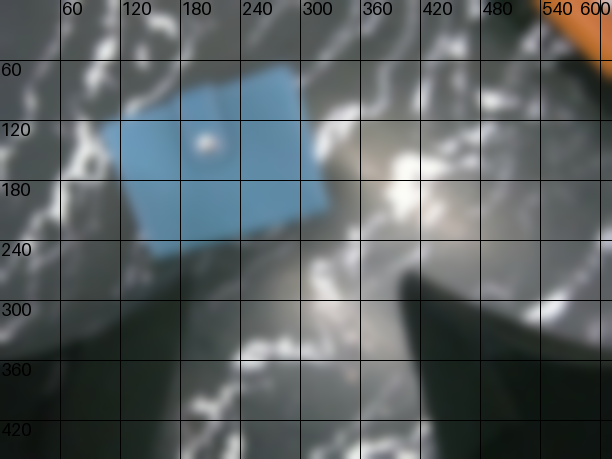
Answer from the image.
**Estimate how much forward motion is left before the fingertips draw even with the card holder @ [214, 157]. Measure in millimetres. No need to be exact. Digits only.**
74

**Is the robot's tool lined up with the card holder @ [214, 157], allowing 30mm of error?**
No

